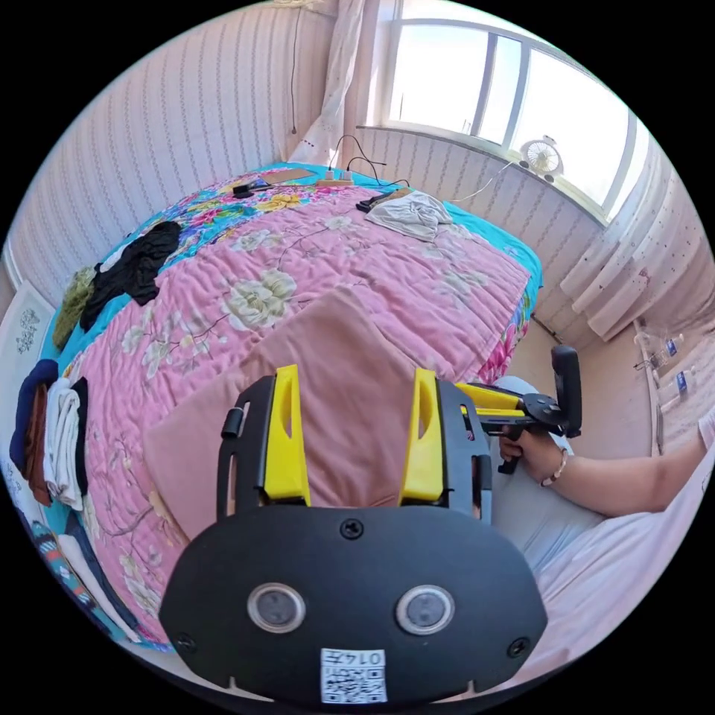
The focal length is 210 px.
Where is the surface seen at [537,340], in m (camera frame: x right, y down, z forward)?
(1.300, -0.186, 1.210)

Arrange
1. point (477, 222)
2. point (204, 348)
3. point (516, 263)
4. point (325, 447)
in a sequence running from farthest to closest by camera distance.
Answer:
point (477, 222) → point (516, 263) → point (204, 348) → point (325, 447)

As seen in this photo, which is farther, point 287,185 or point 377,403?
point 287,185

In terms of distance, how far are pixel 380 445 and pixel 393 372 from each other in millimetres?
115

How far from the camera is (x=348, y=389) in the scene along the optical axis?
1.065 ft

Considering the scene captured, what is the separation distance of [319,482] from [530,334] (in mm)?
1669

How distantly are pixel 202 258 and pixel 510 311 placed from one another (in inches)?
35.75

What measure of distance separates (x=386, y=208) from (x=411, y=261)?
30.9 cm

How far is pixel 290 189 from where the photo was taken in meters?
0.80

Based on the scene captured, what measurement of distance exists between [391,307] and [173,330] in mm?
503

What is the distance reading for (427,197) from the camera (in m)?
0.67

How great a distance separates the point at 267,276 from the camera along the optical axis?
45.5 cm

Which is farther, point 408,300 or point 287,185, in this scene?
point 287,185

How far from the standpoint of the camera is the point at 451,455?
7.2 centimetres

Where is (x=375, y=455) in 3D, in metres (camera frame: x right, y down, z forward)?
(0.022, 0.128, 0.285)

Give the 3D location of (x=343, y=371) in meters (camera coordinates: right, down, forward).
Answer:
(-0.026, 0.008, 0.336)

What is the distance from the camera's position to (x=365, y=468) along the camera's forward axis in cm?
27.5

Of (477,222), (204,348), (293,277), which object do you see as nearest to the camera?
(204,348)

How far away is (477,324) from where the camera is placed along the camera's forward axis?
42.3 centimetres

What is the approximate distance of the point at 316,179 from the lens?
894 mm

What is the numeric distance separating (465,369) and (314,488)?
0.33 m

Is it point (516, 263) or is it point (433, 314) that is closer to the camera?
point (433, 314)

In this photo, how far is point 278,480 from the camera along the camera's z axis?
6.3cm
